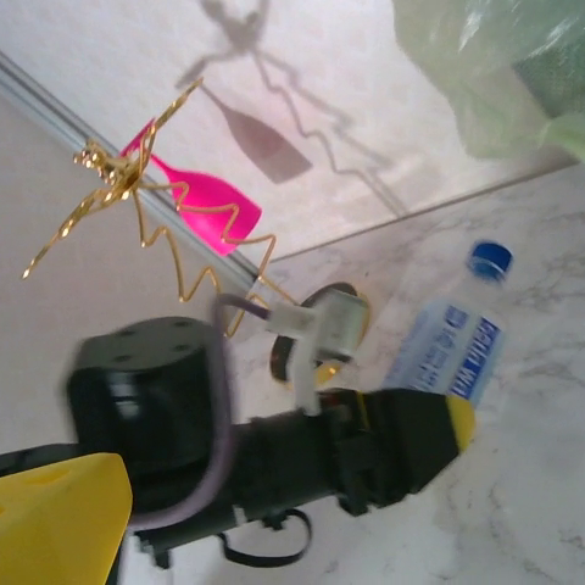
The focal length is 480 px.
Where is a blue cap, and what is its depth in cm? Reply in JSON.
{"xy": [490, 258], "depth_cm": 34.0}
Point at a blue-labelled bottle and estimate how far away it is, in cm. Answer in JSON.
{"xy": [450, 352], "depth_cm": 30.7}
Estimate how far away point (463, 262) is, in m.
0.52
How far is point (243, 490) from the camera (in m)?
0.25
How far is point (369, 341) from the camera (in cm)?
54.5
